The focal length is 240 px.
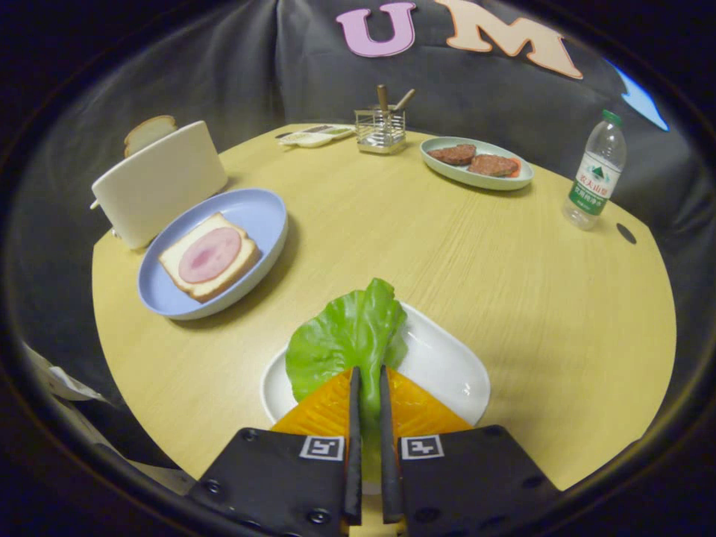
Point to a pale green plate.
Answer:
[476,178]

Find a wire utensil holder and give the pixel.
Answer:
[380, 128]

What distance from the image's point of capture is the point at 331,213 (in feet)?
1.054

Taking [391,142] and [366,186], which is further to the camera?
[391,142]

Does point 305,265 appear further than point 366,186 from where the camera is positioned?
No

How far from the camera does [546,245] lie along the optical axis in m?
0.242

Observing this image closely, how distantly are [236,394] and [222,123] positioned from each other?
3.268ft

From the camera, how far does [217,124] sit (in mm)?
644

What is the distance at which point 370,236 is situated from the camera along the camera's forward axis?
0.284 m

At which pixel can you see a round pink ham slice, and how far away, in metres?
[209, 254], 0.237 metres

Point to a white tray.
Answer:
[446, 365]

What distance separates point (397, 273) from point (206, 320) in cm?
21.4

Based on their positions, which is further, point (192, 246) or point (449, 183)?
point (449, 183)

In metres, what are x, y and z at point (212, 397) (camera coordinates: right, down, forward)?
(-0.138, 0.134, 0.167)

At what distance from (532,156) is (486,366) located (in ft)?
2.091

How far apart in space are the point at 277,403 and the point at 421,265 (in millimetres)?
201

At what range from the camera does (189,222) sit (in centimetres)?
30.0

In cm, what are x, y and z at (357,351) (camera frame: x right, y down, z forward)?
(-0.1, 6.1, 14.9)

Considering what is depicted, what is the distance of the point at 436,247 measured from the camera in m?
0.261

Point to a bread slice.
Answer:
(149, 133)

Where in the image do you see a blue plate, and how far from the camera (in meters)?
[263, 217], 0.295 meters

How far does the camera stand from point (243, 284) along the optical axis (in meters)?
0.206

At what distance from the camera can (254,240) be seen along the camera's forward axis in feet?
0.900
